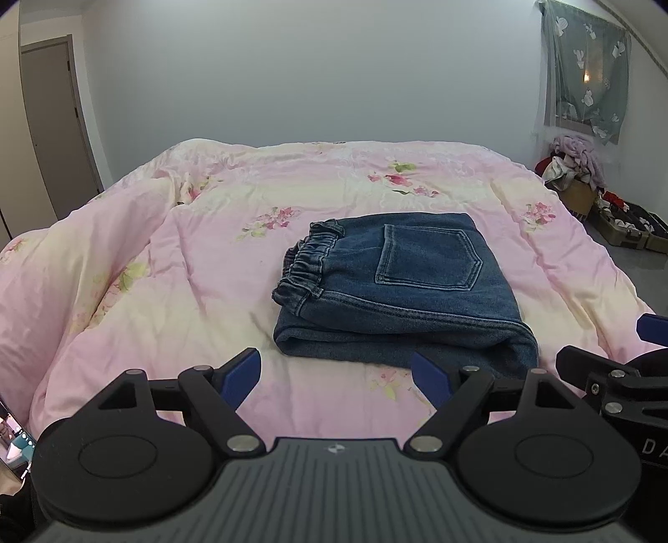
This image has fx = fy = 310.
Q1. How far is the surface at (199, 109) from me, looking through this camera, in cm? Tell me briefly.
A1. About 181.2 cm from the camera.

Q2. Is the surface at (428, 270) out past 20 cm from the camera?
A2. yes

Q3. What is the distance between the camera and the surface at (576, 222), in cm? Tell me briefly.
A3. I'd estimate 51.3 cm.

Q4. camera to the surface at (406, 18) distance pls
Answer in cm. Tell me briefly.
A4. Its depth is about 138.0 cm.

